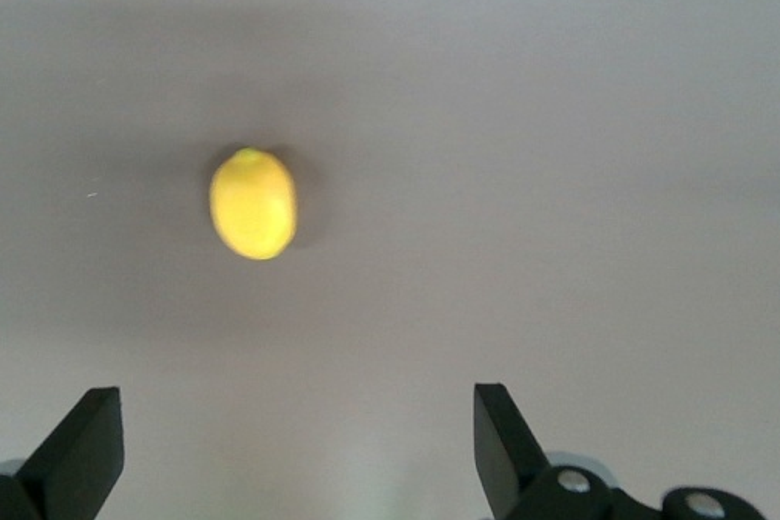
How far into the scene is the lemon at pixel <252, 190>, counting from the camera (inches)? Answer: 17.4 in
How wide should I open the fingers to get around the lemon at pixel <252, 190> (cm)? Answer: 6.5 cm
